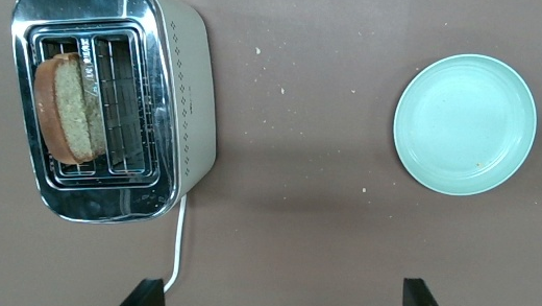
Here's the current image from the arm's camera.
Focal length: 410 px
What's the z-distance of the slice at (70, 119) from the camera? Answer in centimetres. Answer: Roughly 37.2 centimetres.
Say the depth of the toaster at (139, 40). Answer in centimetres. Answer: Estimated at 39.0 centimetres.
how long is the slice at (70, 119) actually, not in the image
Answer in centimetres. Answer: It comes to about 10.1 centimetres.
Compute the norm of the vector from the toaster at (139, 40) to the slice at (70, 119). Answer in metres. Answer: roughly 0.098 metres
